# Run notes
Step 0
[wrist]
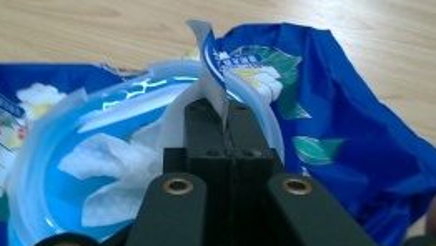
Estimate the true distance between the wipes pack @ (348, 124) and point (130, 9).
About 16.0 centimetres.
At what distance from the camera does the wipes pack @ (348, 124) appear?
About 17.0 centimetres.
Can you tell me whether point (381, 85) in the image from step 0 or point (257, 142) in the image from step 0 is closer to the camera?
Point (257, 142) in the image from step 0.
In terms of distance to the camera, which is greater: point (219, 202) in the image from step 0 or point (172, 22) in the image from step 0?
Point (172, 22) in the image from step 0.
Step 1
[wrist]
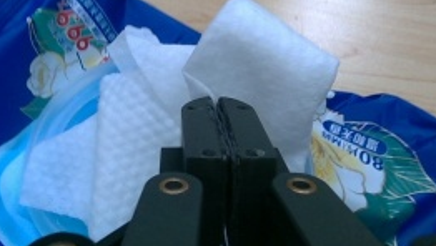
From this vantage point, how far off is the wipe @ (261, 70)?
About 12.2 centimetres.
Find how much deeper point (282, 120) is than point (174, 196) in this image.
About 5.8 centimetres.
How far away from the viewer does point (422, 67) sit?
About 19.7 centimetres.
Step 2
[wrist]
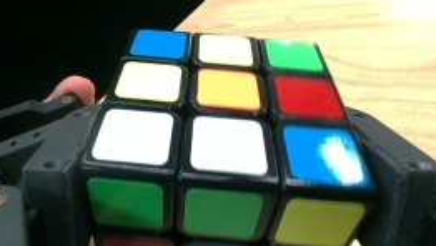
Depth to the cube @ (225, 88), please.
About 8.4 centimetres.
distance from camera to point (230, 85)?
About 8.5 centimetres.
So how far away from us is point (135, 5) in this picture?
About 110.4 centimetres.
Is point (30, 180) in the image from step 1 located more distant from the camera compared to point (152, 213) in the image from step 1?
Yes.
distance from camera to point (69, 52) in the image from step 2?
About 99.4 centimetres.
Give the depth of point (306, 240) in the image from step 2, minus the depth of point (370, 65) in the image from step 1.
-11.9 centimetres.
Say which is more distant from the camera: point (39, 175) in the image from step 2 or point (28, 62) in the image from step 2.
Point (28, 62) in the image from step 2.
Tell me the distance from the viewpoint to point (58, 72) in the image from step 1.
About 15.0 centimetres.
